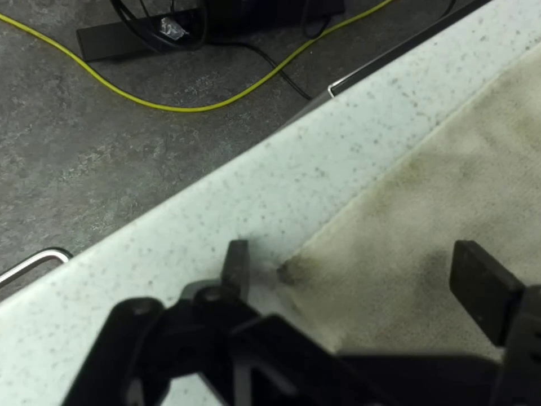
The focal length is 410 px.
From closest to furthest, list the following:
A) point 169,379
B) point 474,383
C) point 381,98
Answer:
point 474,383
point 169,379
point 381,98

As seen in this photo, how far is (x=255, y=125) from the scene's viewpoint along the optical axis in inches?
42.43

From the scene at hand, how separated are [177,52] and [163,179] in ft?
1.045

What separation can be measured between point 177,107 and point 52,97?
302 mm

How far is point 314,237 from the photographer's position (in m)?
0.172

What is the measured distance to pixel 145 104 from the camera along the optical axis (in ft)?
3.401

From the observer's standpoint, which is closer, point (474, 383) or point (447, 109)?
point (474, 383)

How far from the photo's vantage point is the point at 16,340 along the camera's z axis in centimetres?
15.9

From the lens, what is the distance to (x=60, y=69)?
1.014m

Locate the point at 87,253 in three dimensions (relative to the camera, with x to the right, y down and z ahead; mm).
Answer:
(-72, 20, 162)

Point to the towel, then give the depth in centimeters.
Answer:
(505, 180), 18.1 centimeters

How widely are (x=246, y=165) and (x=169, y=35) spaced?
2.942 ft

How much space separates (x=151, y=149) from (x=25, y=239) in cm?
38.6

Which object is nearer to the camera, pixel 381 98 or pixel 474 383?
pixel 474 383

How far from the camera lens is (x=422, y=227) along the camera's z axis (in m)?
0.176

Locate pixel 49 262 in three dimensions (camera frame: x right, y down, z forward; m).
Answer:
(-0.146, 0.039, 0.273)

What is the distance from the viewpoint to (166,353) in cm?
11.2

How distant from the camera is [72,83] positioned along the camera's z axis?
1.020m
